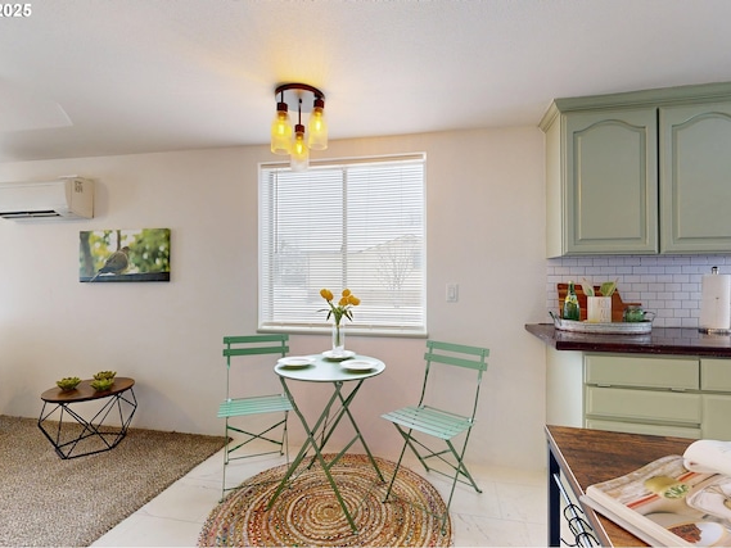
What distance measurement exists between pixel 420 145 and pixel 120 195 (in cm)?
245

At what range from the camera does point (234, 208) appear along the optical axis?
280cm

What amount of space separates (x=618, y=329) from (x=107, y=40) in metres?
2.79

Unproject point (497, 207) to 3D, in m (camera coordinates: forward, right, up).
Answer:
(2.33, 0.88, 0.44)

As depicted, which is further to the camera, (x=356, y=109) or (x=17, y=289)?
(x=17, y=289)

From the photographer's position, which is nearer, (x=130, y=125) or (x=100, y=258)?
(x=130, y=125)

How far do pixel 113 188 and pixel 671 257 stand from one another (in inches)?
159

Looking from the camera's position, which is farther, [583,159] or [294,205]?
[294,205]

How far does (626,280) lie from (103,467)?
3453mm

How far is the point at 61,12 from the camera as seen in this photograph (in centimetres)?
145

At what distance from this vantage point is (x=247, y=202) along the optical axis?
278cm

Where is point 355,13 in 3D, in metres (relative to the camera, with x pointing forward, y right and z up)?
(1.37, -0.03, 0.99)

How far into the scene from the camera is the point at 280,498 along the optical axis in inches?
77.9

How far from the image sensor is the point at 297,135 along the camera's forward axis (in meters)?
1.82

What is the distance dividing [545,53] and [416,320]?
1.69m

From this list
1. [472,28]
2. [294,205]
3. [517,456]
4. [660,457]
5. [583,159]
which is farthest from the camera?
[294,205]

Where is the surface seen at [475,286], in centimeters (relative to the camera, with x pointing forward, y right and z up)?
(237, 74, -8)

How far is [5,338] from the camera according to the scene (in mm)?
3274

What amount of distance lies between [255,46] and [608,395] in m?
2.27

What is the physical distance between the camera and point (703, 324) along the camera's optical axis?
1.91 meters

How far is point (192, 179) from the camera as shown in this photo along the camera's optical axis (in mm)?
2880

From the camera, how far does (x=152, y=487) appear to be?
6.99ft

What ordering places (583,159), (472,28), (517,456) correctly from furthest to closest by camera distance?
(517,456) → (583,159) → (472,28)
